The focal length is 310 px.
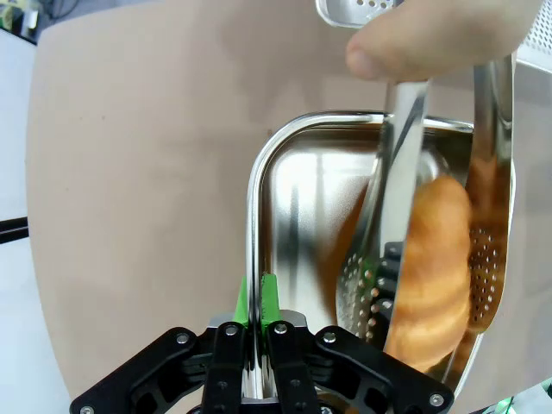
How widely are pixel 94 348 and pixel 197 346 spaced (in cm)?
35.1

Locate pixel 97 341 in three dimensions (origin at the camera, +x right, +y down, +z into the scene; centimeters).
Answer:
(-23.7, 17.4, 34.6)

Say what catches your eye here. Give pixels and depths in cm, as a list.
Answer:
- croissant [431, 268]: 14.8 cm

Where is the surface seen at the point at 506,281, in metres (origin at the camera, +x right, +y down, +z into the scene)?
(0.318, 0.096, 0.341)

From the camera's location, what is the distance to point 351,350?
0.10 metres

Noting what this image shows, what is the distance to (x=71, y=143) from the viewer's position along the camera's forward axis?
1.029ft

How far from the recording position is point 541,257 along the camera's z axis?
33.7 centimetres

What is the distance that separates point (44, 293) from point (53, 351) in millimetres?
96

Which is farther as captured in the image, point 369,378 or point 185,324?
point 185,324

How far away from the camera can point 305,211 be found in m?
0.19

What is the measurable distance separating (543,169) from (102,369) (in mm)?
680

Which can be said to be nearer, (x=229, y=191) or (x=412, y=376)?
(x=412, y=376)

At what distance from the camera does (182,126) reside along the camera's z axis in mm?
314

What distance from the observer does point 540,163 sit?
320mm

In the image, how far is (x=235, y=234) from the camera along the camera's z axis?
1.078ft

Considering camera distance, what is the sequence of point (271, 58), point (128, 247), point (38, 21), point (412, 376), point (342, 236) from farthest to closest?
point (38, 21) > point (128, 247) > point (271, 58) > point (342, 236) > point (412, 376)

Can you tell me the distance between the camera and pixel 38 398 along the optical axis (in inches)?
20.96

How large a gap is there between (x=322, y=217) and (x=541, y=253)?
0.39 m
